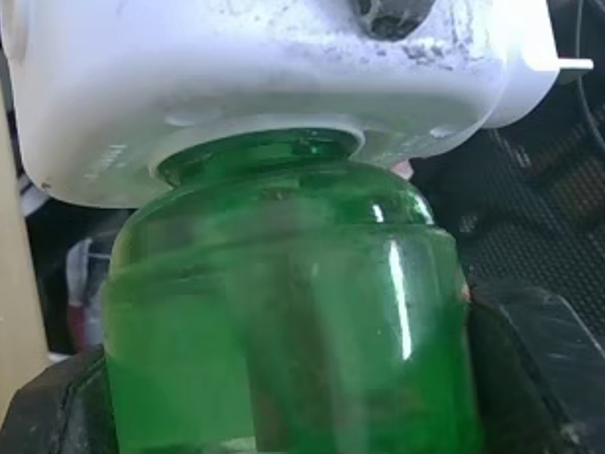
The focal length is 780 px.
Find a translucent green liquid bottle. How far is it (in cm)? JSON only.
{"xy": [285, 295], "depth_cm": 7.7}
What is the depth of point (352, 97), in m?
0.08
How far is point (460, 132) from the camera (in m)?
0.09
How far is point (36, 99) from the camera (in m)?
0.08
